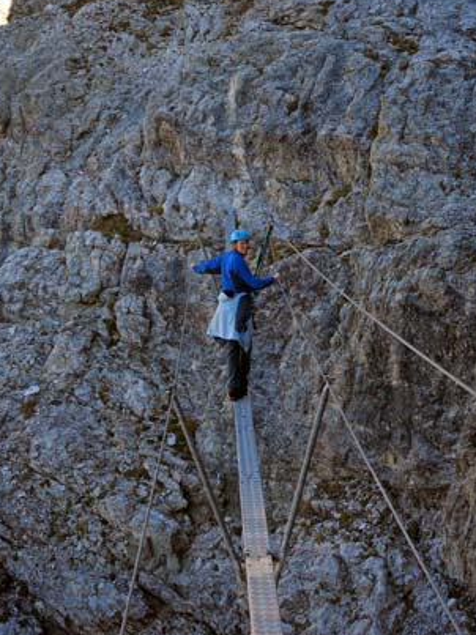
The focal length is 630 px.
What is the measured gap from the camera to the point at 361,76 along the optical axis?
14721 millimetres

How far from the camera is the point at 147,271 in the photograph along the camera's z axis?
1539 cm

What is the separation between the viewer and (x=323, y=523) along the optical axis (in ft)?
36.3

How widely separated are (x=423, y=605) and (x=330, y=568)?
148 centimetres

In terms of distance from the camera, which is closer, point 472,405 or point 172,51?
point 472,405

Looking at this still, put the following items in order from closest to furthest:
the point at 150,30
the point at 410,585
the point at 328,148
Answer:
1. the point at 410,585
2. the point at 328,148
3. the point at 150,30

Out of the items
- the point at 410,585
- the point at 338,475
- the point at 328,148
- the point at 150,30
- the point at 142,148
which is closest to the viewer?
the point at 410,585

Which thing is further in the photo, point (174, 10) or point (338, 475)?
point (174, 10)

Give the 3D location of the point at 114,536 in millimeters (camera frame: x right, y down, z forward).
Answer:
(-2275, 3969, 11992)

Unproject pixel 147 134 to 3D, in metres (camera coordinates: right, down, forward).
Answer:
(-2.58, -5.22, 17.49)

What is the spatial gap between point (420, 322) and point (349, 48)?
821 centimetres

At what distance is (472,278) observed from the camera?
416 inches

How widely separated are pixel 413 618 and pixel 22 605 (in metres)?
6.78

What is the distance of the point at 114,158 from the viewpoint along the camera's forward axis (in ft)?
58.9

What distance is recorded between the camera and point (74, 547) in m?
12.0

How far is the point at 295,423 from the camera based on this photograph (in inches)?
490

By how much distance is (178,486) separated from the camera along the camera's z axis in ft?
40.5

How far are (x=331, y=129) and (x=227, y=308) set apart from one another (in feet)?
16.9

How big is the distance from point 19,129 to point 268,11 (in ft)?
30.9

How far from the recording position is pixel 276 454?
1234cm

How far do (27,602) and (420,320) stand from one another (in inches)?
337

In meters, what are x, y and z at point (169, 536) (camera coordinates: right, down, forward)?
(-1.23, 3.87, 11.73)

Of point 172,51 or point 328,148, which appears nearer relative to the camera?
point 328,148
